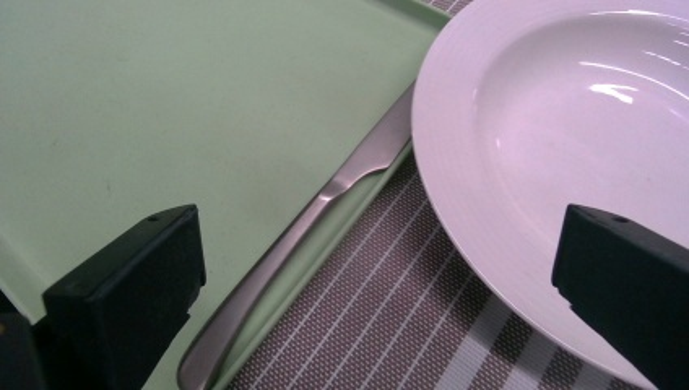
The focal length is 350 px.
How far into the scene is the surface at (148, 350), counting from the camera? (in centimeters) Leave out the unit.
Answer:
6.7
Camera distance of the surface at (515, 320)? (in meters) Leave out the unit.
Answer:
0.159
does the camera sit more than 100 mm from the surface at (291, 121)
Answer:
Yes.
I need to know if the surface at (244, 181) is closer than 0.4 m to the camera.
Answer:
Yes.
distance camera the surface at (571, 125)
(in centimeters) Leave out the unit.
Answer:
18.7
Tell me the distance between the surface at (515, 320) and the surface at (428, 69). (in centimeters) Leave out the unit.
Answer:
12.5
